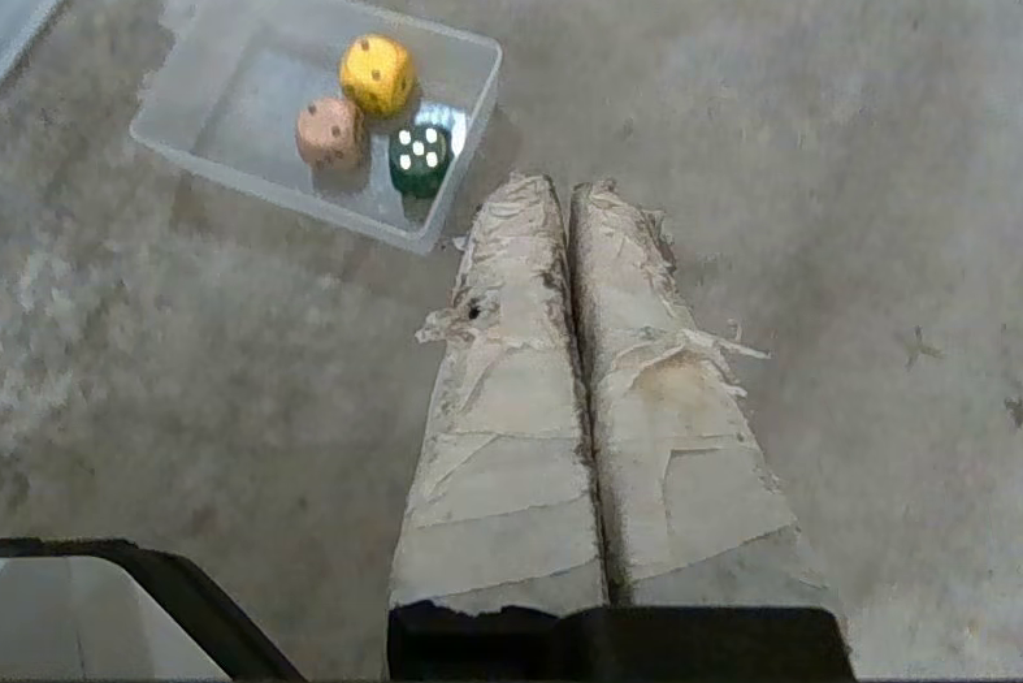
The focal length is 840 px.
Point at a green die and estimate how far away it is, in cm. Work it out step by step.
Location: (420, 146)
Opposite edges: (420, 125), (420, 198)
Size in pixels = 198 - 125 = 73 px
Actual size: about 5.9 cm
Depth = focal length * actual size / size in pixels = 840 * 5.9 / 73 = 67.9 cm
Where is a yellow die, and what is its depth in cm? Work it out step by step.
Location: (375, 70)
Opposite edges: (343, 58), (412, 93)
Size in pixels = sqrt((412 - 343)^2 + (93 - 58)^2) = 77 px
Actual size: about 6.4 cm
Depth = focal length * actual size / size in pixels = 840 * 6.4 / 77 = 69.8 cm
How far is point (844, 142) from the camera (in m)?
0.703
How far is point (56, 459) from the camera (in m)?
0.672
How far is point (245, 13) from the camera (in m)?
0.794
